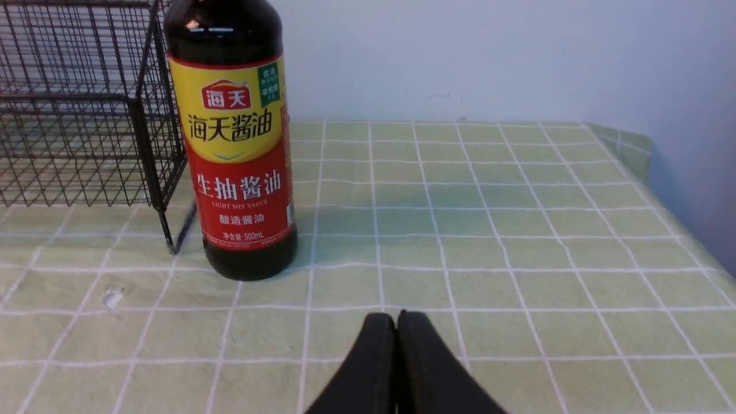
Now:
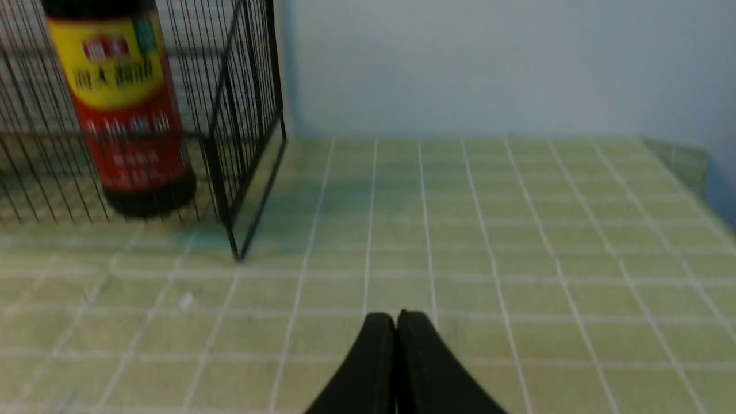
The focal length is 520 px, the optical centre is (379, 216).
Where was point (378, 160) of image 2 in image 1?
[325, 143]
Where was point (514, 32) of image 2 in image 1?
[466, 12]
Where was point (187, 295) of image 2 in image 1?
[116, 293]
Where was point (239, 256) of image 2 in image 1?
[174, 247]
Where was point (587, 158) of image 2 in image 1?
[536, 143]
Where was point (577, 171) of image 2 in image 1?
[527, 156]
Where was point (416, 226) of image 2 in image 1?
[364, 214]
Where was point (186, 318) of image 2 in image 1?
[113, 318]
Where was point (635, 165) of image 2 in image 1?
[583, 150]
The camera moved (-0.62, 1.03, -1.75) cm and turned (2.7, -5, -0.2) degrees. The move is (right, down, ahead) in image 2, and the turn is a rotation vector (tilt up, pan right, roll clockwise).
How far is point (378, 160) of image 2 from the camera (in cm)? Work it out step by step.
Match in image 1: (325, 143)
Lens distortion: small
Without the rotation = (325, 143) rotated by (-2.7, 5, 0.2) degrees = (371, 168)
Parallax in y = 168 - 160 = 8 px, too small to triangulate
Depth by eye ≈ 56.1 cm
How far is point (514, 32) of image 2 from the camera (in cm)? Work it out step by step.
Match in image 1: (466, 12)
Lens distortion: small
Without the rotation = (466, 12) rotated by (-2.7, 5, 0.2) degrees = (512, 37)
Parallax in y = 37 - 32 = 5 px, too small to triangulate
Depth by eye ≈ 53.7 cm
